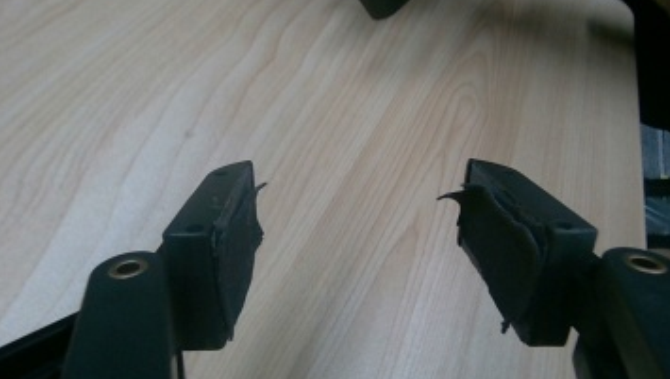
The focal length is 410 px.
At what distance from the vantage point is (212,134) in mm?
195

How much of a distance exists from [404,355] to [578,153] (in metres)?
0.175

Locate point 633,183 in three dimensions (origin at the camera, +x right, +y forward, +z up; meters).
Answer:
(0.180, 0.246, 0.003)

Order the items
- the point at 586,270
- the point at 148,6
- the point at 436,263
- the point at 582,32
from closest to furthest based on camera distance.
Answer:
the point at 586,270 < the point at 436,263 < the point at 148,6 < the point at 582,32

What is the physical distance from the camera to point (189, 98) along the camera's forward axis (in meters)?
0.205

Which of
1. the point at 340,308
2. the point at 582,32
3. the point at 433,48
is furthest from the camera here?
the point at 582,32

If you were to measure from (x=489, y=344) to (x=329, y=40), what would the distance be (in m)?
0.192

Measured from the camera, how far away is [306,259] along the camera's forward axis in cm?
17.1

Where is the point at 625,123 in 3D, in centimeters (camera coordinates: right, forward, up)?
(19.8, 27.9, 4.5)

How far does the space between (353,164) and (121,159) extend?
106 millimetres

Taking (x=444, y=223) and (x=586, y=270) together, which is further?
(x=444, y=223)

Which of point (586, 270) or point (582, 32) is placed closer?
point (586, 270)

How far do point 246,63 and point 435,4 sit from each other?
161 mm

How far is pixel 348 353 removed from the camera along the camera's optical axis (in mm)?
153

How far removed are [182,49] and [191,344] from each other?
18.5cm

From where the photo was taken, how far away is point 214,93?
0.210 meters

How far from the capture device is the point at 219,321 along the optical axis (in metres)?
0.080

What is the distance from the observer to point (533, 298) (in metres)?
0.078

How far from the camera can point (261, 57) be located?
23.3 cm

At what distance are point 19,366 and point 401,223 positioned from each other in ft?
0.499

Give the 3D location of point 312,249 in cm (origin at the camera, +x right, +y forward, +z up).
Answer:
(-1.0, 17.4, -2.6)

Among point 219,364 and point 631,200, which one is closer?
point 219,364

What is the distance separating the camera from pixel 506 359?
0.167m
